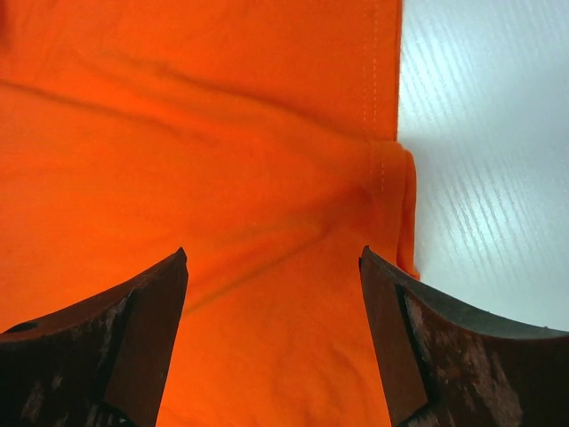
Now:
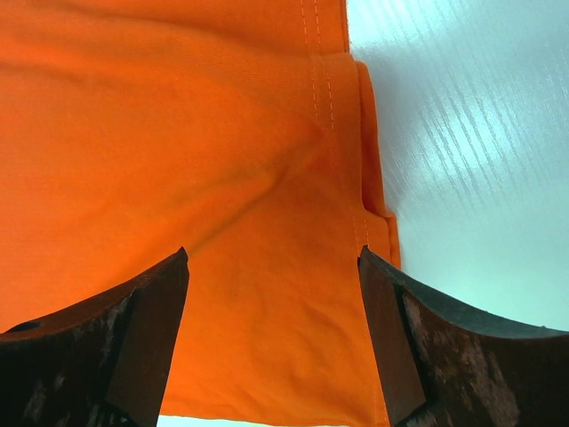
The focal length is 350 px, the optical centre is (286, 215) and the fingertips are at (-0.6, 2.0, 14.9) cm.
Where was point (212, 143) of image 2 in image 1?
[275, 195]
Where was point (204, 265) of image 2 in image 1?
[245, 297]
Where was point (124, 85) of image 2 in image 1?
[212, 141]
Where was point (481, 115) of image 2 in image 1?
[497, 201]
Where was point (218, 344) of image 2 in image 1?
[242, 374]
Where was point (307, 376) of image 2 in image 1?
[321, 416]
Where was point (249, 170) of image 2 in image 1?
[302, 221]
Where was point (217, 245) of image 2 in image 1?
[260, 280]
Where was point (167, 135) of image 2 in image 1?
[239, 184]
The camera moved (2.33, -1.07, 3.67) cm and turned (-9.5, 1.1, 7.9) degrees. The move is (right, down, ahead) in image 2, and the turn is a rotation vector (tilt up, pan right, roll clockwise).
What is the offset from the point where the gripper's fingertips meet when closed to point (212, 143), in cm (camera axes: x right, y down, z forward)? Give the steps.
Match in image 1: (275, 195)
Lens distortion: small
Corrected for the turn = (275, 195) rotated by (9.5, -1.1, -7.9) degrees = (261, 138)
Shift in x = 261 − 212 = 49 px
Pixels from centre = 261 − 286 = -25 px
Depth = (focal length × move right − pixels from centre × move ahead) / shift = (350 × 2.33 − (-25) × 3.67) / 49 = (815.5 − (-91.75)) / 49 = 907.25 / 49 = 18.5 cm
Right of the camera = (x − centre x) × depth / focal length = (212 − 286) × 18.5 / 350 = -3.9 cm
Down from the camera = (y − centre y) × depth / focal length = (143 − 215) × 18.5 / 350 = -3.8 cm
Offset = (right, down, depth) − fingertips = (-3.9, -3.8, 18.5) − (-0.6, 2.0, 14.9) = (-3.3, -5.8, 3.6) cm
Between the fingers? no
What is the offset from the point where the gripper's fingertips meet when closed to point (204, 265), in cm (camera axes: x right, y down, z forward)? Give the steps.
Match in image 1: (245, 297)
Lens distortion: small
Corrected for the turn = (245, 297) rotated by (9.5, -1.1, -7.9) degrees = (247, 243)
Shift in x = 247 − 204 = 43 px
Pixels from centre = 247 − 286 = -39 px
Depth = (focal length × move right − pixels from centre × move ahead) / shift = (350 × 2.33 − (-39) × 3.67) / 43 = (815.5 − (-143.13)) / 43 = 958.63 / 43 = 22.3 cm
Right of the camera = (x − centre x) × depth / focal length = (204 − 286) × 22.3 / 350 = -5.2 cm
Down from the camera = (y − centre y) × depth / focal length = (265 − 215) × 22.3 / 350 = 3.2 cm
Offset = (right, down, depth) − fingertips = (-5.2, 3.2, 22.3) − (-0.6, 2.0, 14.9) = (-4.6, 1.2, 7.4) cm
Between the fingers? no
